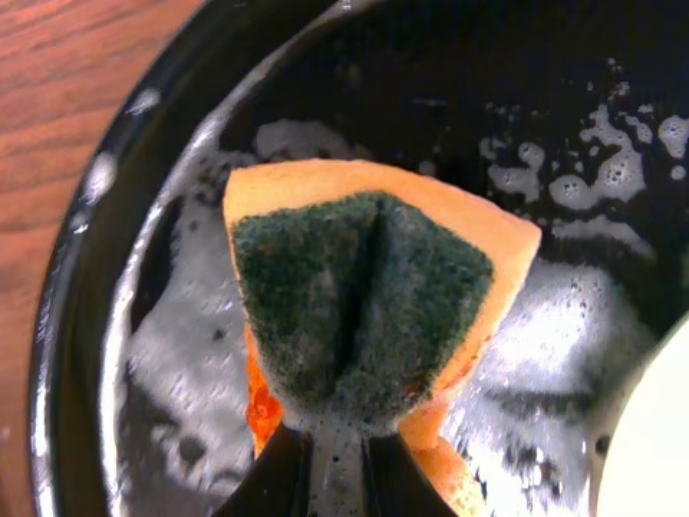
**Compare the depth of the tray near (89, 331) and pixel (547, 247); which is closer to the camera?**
pixel (547, 247)

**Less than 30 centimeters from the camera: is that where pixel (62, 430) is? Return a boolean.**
true

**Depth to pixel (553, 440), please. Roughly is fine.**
14 centimeters

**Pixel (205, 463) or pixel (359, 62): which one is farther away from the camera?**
pixel (205, 463)

